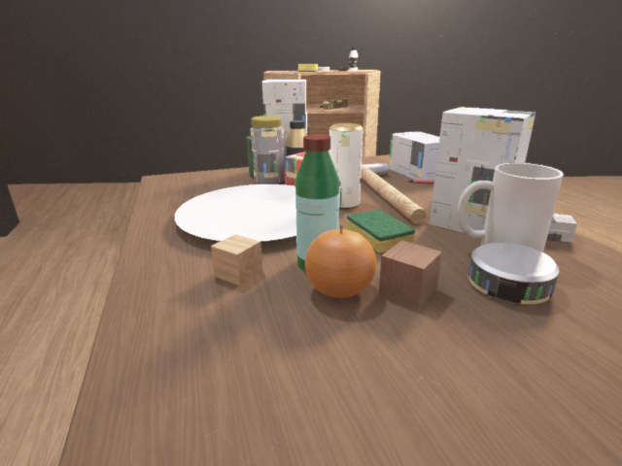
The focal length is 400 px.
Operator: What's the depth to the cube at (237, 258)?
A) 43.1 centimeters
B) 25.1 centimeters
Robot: A) 43.1 centimeters
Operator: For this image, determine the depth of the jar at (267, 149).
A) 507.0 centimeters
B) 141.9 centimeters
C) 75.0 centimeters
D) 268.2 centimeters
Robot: C) 75.0 centimeters
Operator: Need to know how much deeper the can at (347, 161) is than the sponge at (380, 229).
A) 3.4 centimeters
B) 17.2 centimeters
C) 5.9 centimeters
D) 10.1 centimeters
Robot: D) 10.1 centimeters
